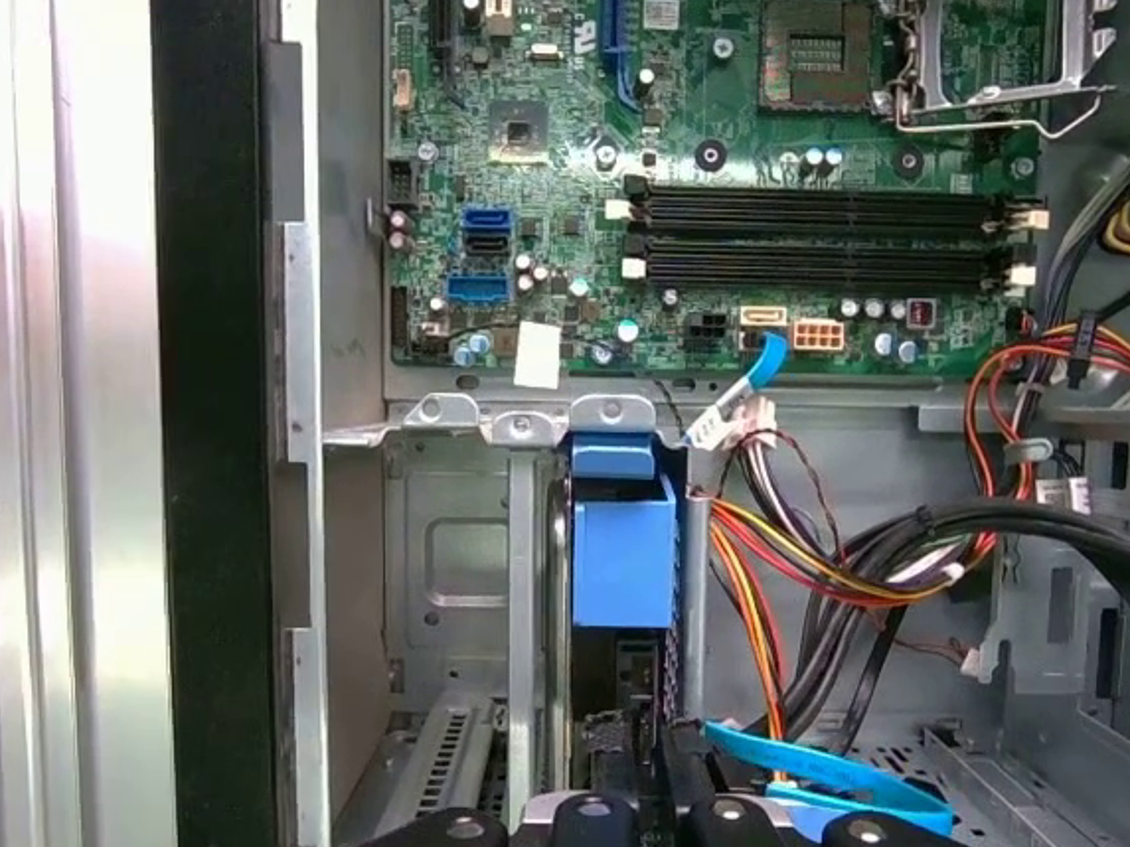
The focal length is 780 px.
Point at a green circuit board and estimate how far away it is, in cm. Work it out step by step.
Position in the image: (459, 91)
Endpoints: (390, 179), (1034, 179)
Apparent size = 1034 − 390 = 644 px
Real size ≈ 24.5 cm
Depth = focal length × real size / apparent size = 780 × 24.5 / 644 = 29.7 cm
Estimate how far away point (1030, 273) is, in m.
0.281
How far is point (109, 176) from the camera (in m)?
0.307
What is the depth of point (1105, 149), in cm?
30.8
